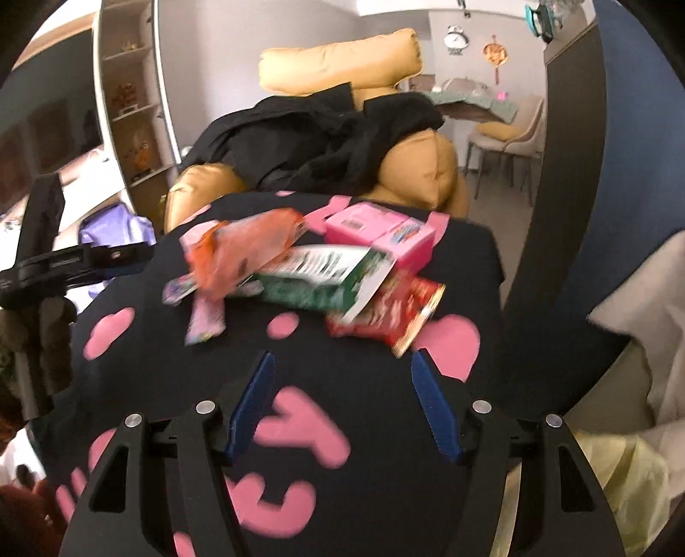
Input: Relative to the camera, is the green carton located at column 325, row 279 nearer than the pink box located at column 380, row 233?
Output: Yes.
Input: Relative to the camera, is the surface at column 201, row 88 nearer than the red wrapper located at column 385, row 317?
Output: No.
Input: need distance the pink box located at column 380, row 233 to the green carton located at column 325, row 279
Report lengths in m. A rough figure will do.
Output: 0.09
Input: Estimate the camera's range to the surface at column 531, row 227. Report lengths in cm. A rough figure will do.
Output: 63
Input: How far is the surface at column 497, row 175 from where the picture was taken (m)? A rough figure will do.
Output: 2.21
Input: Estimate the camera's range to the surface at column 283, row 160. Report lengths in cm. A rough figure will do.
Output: 54
